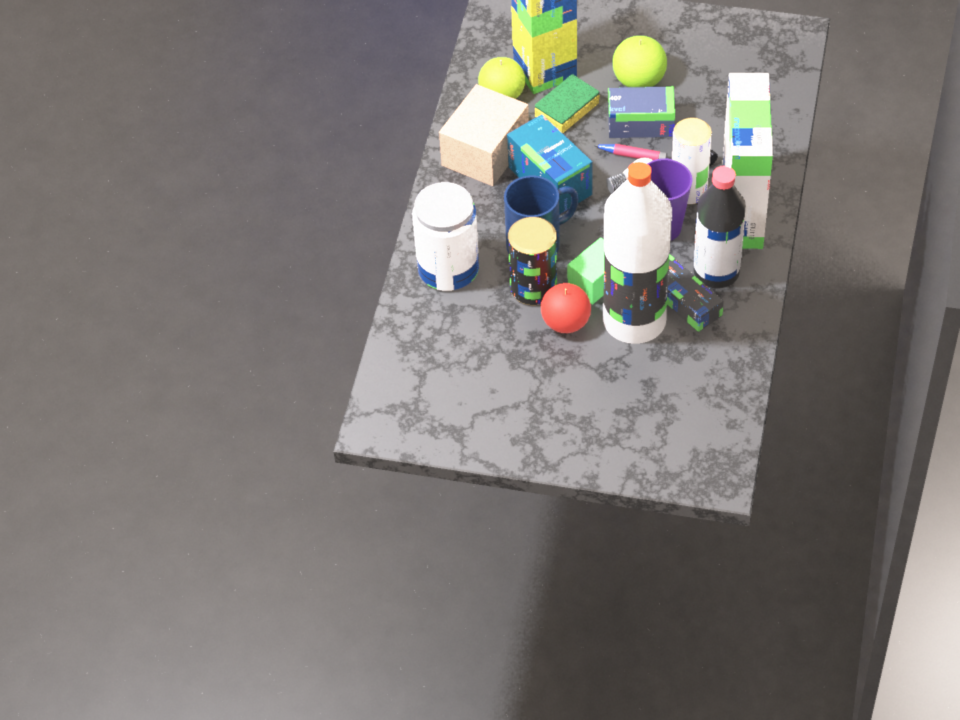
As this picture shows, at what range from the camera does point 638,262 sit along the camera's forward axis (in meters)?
2.900

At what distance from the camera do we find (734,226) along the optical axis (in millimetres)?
2993

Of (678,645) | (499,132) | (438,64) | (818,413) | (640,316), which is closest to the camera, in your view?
(640,316)

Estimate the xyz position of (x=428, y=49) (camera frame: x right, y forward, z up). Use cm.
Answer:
(-10.1, 430.9, 61.1)

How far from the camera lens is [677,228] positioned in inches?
123.31

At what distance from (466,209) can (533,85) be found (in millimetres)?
384

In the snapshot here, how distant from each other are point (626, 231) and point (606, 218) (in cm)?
3.7

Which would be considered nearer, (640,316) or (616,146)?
(640,316)

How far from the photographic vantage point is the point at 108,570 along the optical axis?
3.616 meters

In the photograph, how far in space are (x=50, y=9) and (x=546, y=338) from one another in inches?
70.86

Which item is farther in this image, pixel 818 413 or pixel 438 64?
pixel 438 64

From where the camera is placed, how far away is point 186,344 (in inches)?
153.24

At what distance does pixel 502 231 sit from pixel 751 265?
14.25 inches

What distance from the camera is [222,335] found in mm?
3901

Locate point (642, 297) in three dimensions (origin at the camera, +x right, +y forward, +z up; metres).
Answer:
(0.220, 2.960, 0.085)

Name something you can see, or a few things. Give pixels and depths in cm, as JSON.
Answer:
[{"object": "box", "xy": [481, 134], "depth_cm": 318.8}]

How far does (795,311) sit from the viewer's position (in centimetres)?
388.5

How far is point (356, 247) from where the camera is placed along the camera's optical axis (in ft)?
13.163
